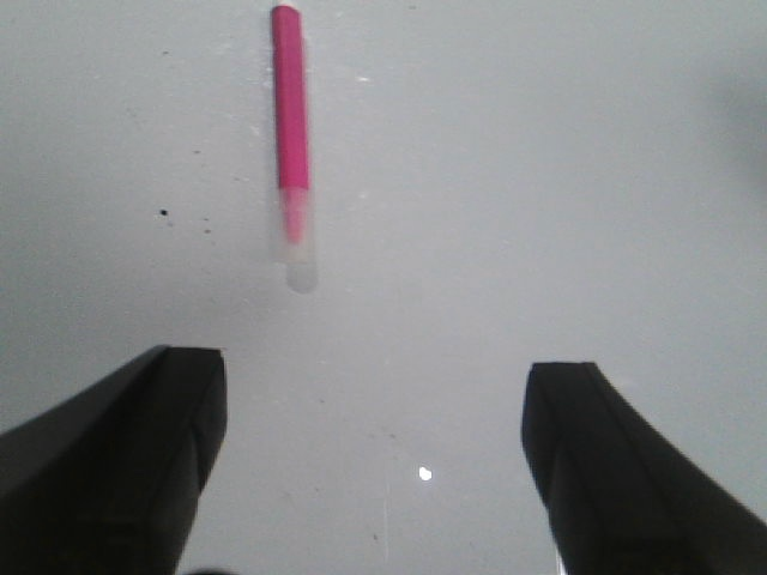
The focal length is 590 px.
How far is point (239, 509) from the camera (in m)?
0.268
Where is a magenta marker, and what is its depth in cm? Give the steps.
Position in the image: (294, 185)
Edges: (276, 134), (307, 133)
Apparent size = √((307 − 276)² + (134 − 133)²) = 31 px
Actual size ≈ 1.6 cm
Distance from the camera = focal length × actual size / apparent size = 590 × 1.6 / 31 = 30.5 cm
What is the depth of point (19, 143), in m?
0.294
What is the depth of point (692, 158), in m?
0.304
